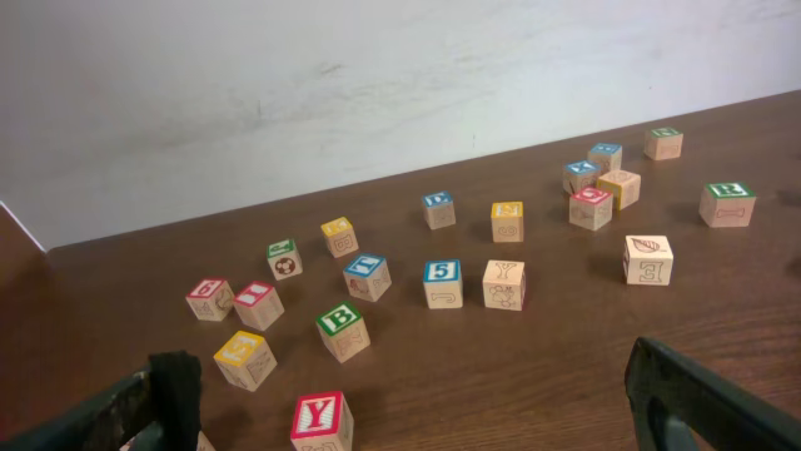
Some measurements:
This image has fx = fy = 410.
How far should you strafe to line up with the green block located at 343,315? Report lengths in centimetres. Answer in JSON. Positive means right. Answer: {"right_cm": -5}
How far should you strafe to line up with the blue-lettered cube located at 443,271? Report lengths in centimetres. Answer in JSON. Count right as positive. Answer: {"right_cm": 4}
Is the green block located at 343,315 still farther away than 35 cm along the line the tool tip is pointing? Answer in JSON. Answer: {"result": false}
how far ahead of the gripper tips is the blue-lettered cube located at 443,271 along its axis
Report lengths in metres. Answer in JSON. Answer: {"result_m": 0.23}
